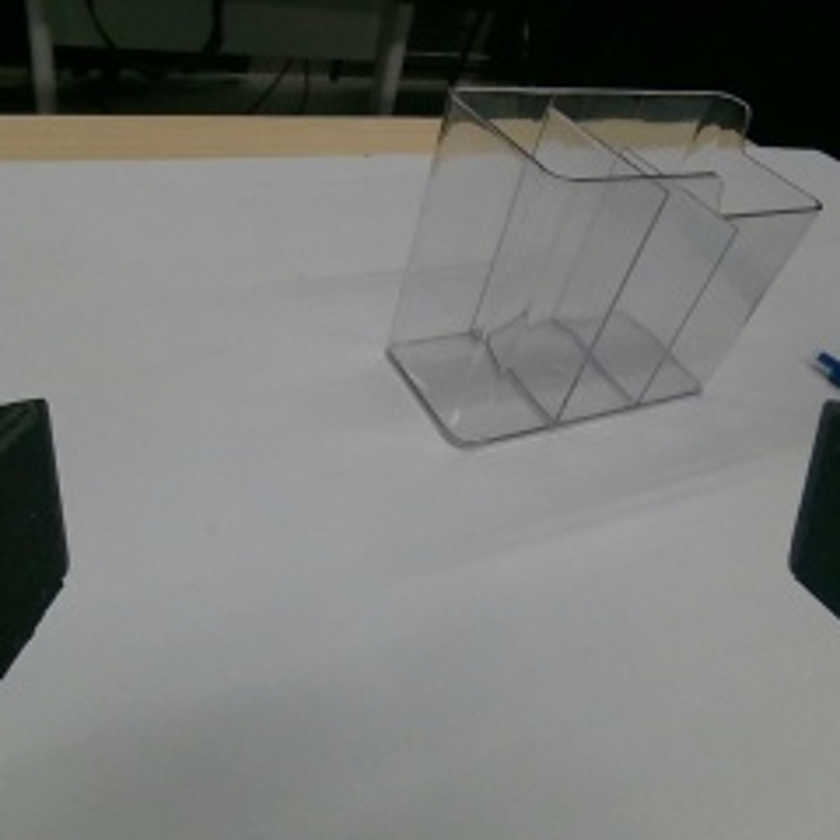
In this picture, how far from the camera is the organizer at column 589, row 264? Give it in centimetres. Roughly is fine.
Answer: Roughly 22 cm
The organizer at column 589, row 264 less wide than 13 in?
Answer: Yep
